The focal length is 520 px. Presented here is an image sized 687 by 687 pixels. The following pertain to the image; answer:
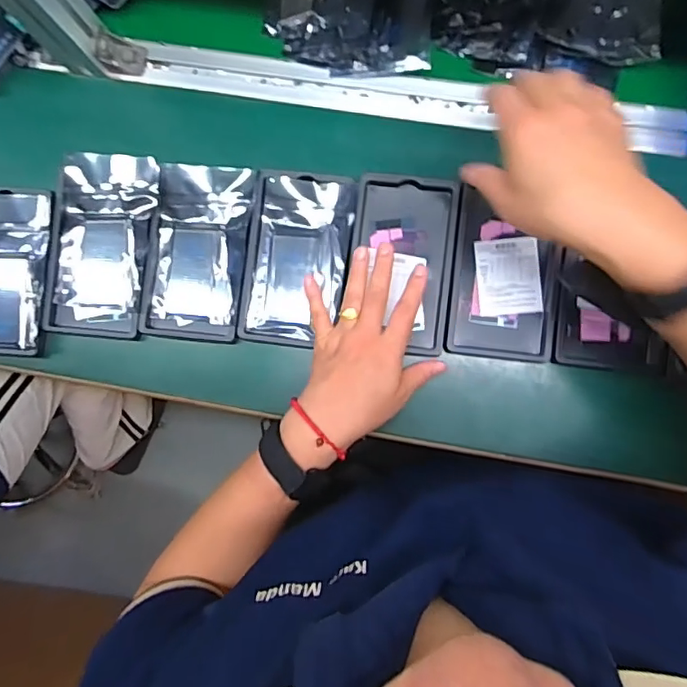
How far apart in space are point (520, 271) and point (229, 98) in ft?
1.126

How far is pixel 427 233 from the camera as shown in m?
0.485

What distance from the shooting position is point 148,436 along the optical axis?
1.174 metres

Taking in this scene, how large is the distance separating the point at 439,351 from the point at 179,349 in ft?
0.944

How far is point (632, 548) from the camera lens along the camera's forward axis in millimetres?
274

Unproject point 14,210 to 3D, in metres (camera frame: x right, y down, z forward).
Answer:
(-0.315, -0.128, 0.503)

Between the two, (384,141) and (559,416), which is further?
(384,141)

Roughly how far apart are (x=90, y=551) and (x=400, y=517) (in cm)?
114.7

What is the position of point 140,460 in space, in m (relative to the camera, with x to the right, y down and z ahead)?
(-0.466, 0.269, 1.207)

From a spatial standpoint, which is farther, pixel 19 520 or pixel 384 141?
pixel 19 520

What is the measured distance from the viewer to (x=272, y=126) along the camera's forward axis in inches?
21.60

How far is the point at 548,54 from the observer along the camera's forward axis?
1.594ft

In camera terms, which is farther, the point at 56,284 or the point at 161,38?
the point at 161,38

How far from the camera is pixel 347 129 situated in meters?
0.528

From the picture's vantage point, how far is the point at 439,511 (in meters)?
0.338

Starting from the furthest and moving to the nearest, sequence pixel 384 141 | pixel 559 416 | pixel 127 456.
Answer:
pixel 127 456
pixel 384 141
pixel 559 416

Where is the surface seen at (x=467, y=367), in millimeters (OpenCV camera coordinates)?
(113, 22, 478)

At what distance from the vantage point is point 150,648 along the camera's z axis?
30.2cm

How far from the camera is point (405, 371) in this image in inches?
17.60

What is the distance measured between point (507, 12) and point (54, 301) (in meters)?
0.493

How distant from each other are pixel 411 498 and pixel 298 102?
1.279ft

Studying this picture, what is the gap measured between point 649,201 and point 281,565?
31.1cm

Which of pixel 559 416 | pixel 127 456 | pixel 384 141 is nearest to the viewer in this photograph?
pixel 559 416
